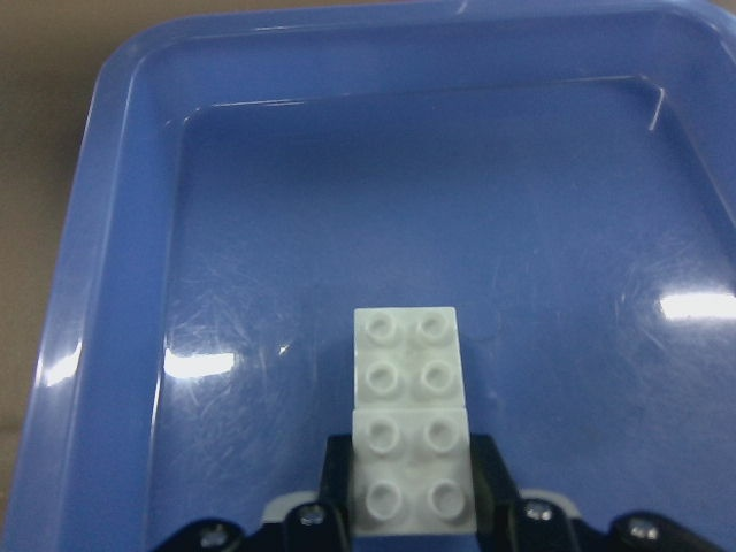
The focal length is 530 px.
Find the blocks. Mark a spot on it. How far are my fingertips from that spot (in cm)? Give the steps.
Where the fingertips would meet: pixel (409, 468), depth ≈ 16.0 cm
Blocks: pixel (408, 380), depth ≈ 15.5 cm
Forward = object depth - fingertip depth = 15.5 - 16.0 = -0.5 cm
Right of the fingertips ≈ -0.1 cm
Down from the fingertips ≈ -2.7 cm
Total distance = √(forward² + right² + down²) = √((-0.5)² + (-0.1)² + (-2.7)²) = 2.7 cm
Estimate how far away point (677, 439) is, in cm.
16.8
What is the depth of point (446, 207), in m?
0.213
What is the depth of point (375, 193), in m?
0.217
